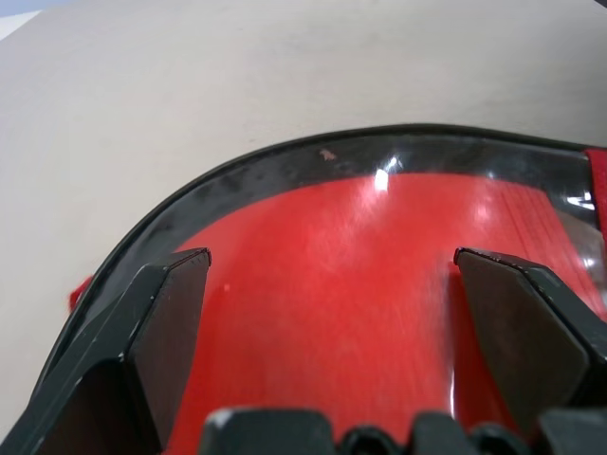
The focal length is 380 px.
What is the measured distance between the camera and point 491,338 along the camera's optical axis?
8.6cm

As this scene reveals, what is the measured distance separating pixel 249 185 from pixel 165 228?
0.037m

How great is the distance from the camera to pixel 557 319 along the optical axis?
0.211 ft

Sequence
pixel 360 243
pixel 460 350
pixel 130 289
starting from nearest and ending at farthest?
pixel 130 289 → pixel 460 350 → pixel 360 243

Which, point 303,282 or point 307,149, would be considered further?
point 307,149

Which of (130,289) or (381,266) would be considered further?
(381,266)

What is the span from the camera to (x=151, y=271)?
0.075m

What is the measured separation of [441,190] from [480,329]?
0.057 meters

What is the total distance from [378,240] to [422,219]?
1.7 cm

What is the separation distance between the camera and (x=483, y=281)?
0.093m

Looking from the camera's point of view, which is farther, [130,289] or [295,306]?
[295,306]

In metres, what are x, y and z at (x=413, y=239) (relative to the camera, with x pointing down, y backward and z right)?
(0.003, -0.122, 0.036)

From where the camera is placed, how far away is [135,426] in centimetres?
6.3

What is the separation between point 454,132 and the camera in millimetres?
145

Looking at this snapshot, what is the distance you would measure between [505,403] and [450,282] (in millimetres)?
37

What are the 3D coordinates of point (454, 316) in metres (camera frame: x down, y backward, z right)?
(0.023, -0.101, 0.041)

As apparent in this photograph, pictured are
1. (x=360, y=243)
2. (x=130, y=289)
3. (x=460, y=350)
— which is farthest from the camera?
(x=360, y=243)

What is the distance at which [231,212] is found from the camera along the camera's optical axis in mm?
143

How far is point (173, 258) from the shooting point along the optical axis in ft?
0.283

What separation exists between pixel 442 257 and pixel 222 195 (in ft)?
0.284

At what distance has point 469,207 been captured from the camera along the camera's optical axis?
0.415 feet

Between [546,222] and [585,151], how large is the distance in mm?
35

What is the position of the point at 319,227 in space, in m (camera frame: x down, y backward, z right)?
(-0.001, -0.131, 0.005)
